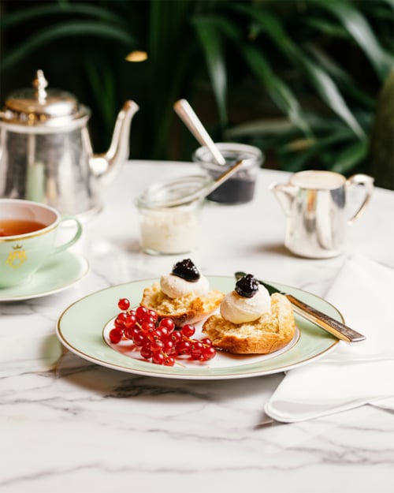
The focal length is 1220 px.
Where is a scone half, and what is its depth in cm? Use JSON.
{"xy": [254, 330], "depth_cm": 95.7}
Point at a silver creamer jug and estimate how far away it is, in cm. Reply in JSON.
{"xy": [319, 211], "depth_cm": 120.1}
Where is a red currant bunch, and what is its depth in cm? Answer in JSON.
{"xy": [157, 336], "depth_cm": 93.9}
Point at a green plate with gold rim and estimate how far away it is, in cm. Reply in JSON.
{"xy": [224, 366], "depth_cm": 93.2}
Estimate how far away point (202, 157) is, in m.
1.43
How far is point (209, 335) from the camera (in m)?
0.97
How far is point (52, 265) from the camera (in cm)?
114.9
